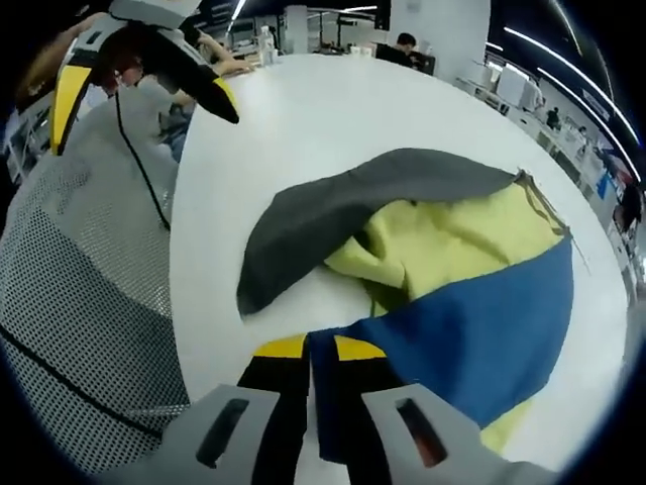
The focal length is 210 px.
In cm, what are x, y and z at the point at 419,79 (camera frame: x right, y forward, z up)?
(43.9, 65.8, 71.8)

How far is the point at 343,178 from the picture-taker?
7.85 inches

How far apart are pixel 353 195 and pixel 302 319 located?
9.3cm

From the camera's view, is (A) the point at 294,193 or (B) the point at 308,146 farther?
(B) the point at 308,146

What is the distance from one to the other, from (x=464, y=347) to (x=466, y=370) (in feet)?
0.044

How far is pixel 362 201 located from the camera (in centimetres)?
13.2

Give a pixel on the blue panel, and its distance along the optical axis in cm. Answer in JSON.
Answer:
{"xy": [473, 333], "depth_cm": 8.6}

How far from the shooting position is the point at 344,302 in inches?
5.42

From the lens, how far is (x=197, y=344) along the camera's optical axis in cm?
11.6

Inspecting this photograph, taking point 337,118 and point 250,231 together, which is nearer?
point 250,231

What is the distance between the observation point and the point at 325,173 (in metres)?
0.215

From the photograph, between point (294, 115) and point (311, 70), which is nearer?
point (294, 115)

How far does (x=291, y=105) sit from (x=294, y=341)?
39.7 cm

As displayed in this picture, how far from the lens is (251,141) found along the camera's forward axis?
0.851 ft

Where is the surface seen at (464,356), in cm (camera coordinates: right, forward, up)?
(7.6, 8.1, -6.0)

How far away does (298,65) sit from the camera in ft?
2.343

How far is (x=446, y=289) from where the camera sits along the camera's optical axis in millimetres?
107

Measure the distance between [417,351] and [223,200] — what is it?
0.202m

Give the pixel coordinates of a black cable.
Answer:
(142, 171)
